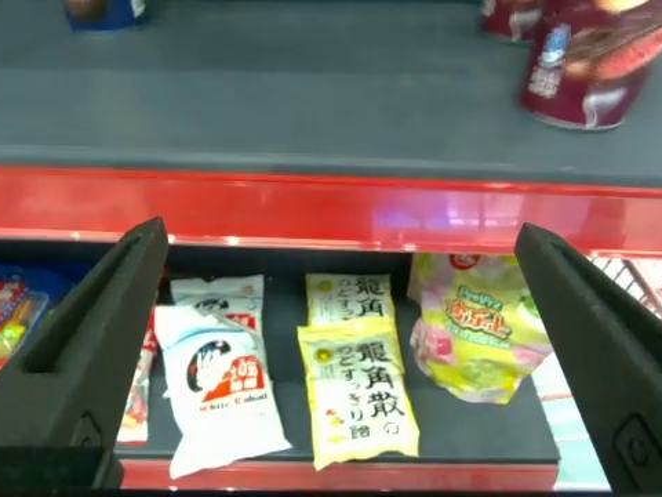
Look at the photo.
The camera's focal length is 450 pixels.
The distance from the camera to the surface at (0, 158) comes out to 23.2 cm.
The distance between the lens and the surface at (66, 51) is 34.2 cm.
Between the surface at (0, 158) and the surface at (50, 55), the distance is 14.6 cm.
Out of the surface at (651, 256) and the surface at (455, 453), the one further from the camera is the surface at (455, 453).
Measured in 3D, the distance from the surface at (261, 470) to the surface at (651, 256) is 43.1 cm.
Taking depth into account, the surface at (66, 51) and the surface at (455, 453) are 55.3 cm apart.
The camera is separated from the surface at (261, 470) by 50.3 cm.
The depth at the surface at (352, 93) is 29.7 cm.
